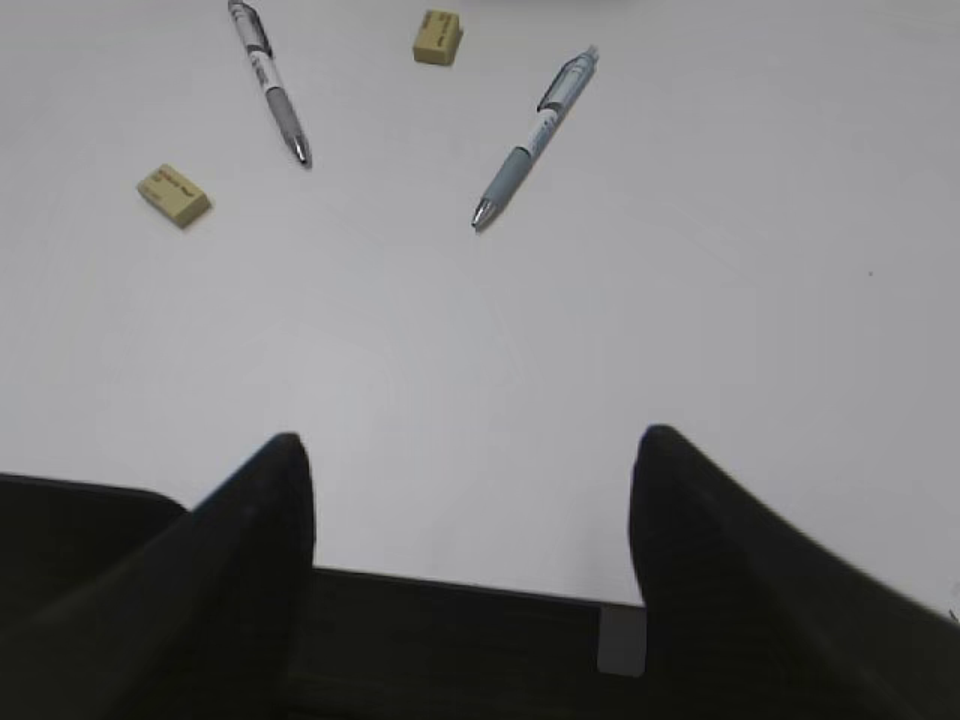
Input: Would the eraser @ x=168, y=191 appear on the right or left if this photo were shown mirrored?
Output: right
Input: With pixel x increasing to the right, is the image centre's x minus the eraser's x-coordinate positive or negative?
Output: positive
